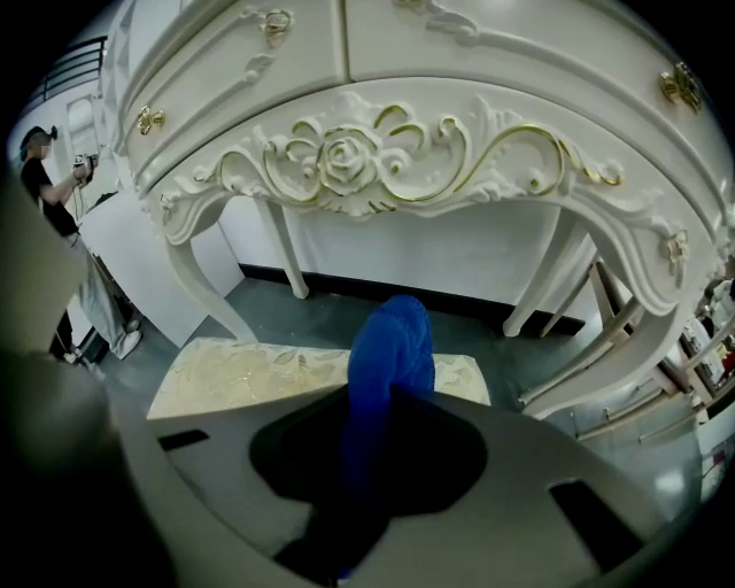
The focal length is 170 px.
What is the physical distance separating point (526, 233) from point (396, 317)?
581 mm

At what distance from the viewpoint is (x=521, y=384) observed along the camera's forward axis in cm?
45.8

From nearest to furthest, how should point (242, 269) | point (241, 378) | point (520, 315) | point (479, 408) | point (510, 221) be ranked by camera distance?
point (479, 408) → point (241, 378) → point (510, 221) → point (520, 315) → point (242, 269)

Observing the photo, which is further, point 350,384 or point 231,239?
point 231,239

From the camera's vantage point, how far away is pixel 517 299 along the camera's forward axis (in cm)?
55.6

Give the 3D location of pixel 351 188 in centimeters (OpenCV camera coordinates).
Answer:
(-1.2, -6.8, 9.7)

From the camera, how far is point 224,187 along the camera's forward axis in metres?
0.11

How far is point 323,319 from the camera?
0.73 metres

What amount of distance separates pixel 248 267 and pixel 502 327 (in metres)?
1.36

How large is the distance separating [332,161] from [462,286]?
2.091 feet

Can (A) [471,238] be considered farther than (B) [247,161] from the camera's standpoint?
Yes

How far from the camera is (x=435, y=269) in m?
0.59

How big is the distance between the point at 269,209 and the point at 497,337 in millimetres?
967

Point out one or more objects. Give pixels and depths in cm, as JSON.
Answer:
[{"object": "carved white dressing table", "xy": [345, 162], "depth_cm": 8.5}, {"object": "crumpled blue fabric cloth", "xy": [392, 339], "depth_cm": 9.9}]

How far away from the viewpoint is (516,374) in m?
0.48

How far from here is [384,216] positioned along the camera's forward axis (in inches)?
20.44

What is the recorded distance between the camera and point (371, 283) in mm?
721

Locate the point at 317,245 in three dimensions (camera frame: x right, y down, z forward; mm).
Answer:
(-218, -217, 673)
